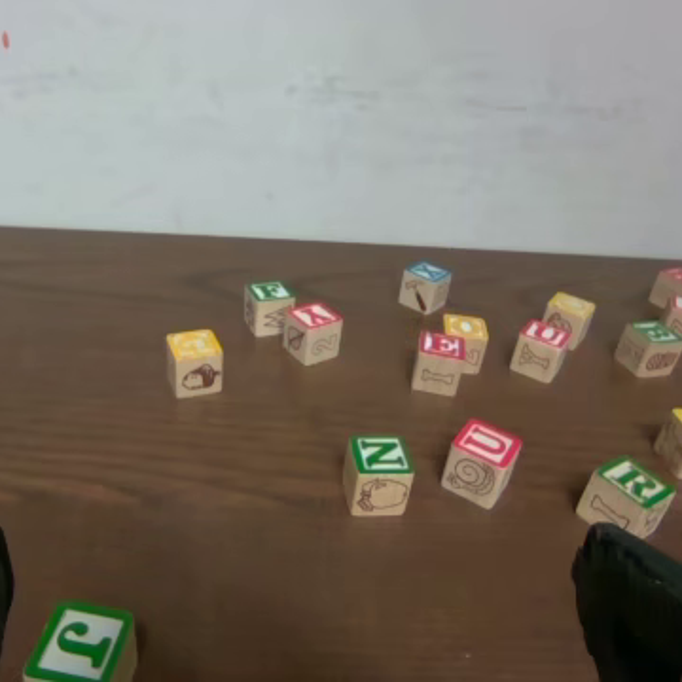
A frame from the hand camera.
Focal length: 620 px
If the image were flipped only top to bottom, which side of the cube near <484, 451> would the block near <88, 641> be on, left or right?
left
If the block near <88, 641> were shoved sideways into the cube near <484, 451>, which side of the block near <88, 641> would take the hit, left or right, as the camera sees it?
right
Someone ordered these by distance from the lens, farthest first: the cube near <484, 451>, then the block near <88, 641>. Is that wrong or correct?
correct
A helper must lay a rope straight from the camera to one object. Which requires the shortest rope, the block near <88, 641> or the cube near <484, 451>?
the block
